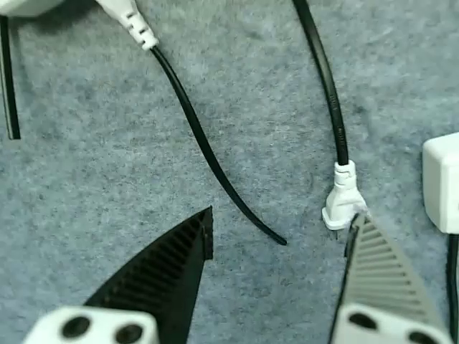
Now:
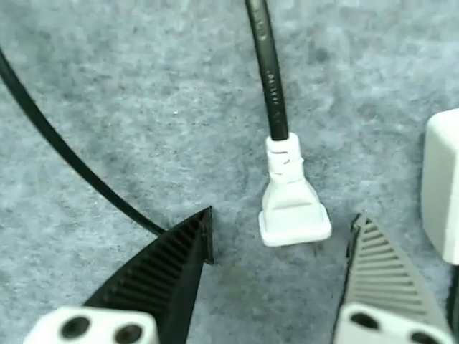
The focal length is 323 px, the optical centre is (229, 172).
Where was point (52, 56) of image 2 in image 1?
[203, 116]
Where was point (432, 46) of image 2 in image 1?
[421, 102]
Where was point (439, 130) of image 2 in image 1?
[431, 149]
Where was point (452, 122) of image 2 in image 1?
[437, 145]
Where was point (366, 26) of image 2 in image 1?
[384, 94]
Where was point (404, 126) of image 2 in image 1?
[409, 148]
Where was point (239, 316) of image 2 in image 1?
[301, 286]
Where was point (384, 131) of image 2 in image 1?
[397, 151]
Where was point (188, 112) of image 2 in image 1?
[279, 144]
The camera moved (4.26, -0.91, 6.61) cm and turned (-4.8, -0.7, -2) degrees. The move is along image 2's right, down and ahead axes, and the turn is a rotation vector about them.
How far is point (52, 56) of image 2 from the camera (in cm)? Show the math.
Match in image 1: (203, 116)
Lens distortion: small
Corrected for the turn = (203, 116) rotated by (4.8, 0.7, 2) degrees = (209, 87)
Shift in x = 209 - 52 = 157 px
Pixels from centre = 209 - 229 = -20 px
Depth = (focal length * move right - pixels from centre * move ahead) / shift = (323 * 4.26 - (-20) * 6.61) / 157 = (1375.98 - (-132.2)) / 157 = 1508.18 / 157 = 9.6 cm
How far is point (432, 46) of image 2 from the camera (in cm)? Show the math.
Match in image 1: (421, 102)
Lens distortion: small
Corrected for the turn = (421, 102) rotated by (4.8, 0.7, 2) degrees = (433, 80)
Shift in y = 80 - 46 = 34 px
Pixels from centre = 80 - 172 = -92 px
Depth = (focal length * move down - pixels from centre * move ahead) / shift = (323 * (-0.91) - (-92) * 6.61) / 34 = (-293.93 - (-608.12)) / 34 = 314.19 / 34 = 9.2 cm
